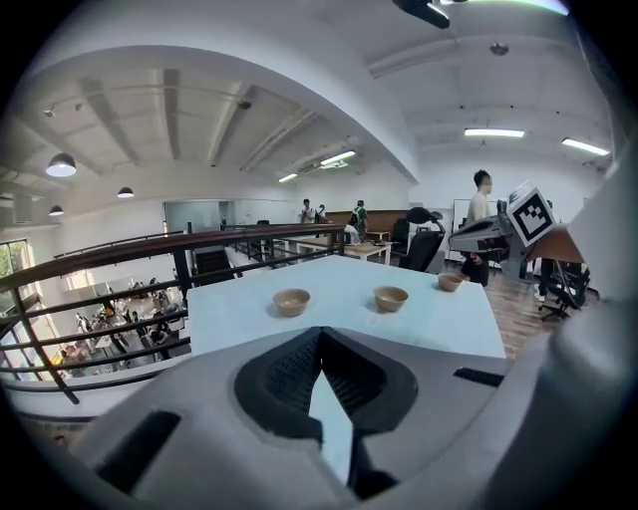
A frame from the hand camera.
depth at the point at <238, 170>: 17.3 ft
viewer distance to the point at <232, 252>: 15.9 ft
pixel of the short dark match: short dark match not found
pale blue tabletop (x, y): <339, 274>
